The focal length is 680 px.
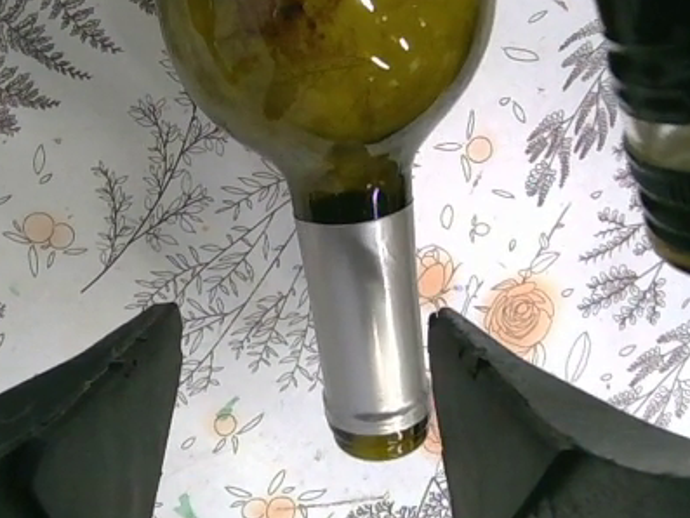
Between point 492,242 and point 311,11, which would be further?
point 492,242

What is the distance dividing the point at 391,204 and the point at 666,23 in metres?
0.092

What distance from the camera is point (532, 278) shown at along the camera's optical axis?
0.254m

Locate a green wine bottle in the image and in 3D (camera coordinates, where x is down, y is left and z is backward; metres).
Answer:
(325, 4), at (-0.047, 0.004, -0.123)

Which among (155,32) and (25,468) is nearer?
(25,468)

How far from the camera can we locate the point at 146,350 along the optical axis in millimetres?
120

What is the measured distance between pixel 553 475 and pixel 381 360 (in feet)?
0.307

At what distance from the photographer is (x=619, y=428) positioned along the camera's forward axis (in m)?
0.084

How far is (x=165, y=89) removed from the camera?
212mm

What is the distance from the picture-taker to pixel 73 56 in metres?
0.204

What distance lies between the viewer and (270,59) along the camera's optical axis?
0.421 feet

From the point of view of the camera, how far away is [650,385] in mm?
276

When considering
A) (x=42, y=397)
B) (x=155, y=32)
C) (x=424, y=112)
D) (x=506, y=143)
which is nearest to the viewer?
(x=42, y=397)

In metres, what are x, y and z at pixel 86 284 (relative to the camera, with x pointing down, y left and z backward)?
(0.008, 0.086, -0.221)

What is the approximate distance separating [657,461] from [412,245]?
0.329ft

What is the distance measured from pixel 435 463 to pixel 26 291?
0.162m

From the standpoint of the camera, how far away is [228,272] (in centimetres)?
23.0

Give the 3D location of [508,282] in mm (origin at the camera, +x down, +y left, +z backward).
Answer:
(8, -60, -252)
